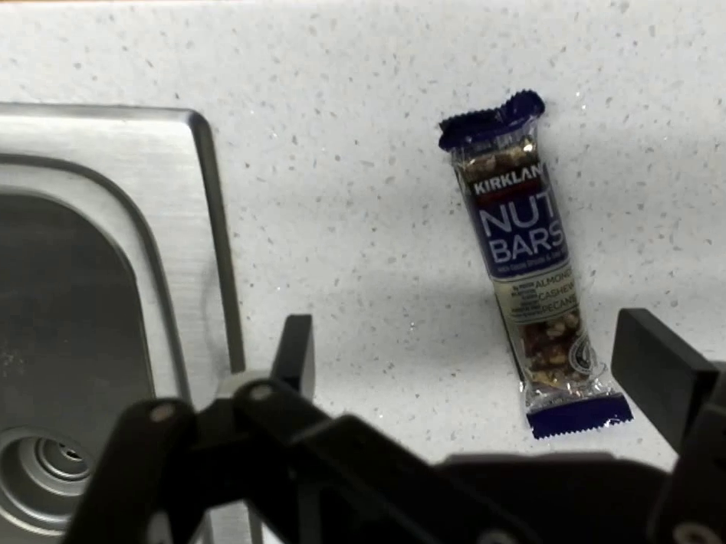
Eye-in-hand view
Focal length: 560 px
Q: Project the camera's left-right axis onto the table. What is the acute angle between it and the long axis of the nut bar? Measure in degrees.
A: roughly 69°
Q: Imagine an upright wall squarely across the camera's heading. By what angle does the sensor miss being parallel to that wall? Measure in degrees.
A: roughly 67°
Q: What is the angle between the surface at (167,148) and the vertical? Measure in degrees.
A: roughly 88°
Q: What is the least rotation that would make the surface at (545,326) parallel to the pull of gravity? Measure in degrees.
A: roughly 81°
